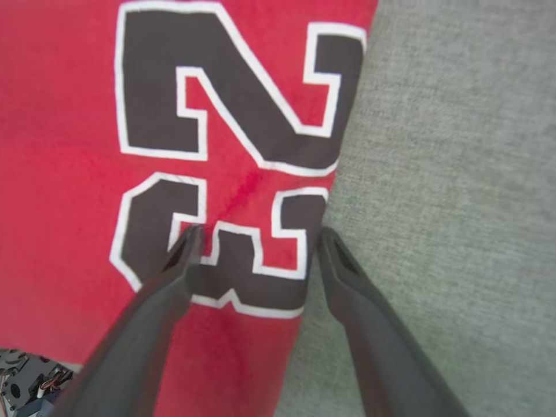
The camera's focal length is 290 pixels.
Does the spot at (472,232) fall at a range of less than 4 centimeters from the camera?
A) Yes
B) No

B)

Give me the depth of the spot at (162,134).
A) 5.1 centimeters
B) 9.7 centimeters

B)

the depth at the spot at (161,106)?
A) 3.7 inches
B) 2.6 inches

A)

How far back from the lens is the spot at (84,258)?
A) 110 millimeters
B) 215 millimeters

A)

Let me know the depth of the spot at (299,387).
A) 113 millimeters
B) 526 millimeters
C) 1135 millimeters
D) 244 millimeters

A)

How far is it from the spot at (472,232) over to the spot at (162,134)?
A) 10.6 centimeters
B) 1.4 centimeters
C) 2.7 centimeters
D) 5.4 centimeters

A)

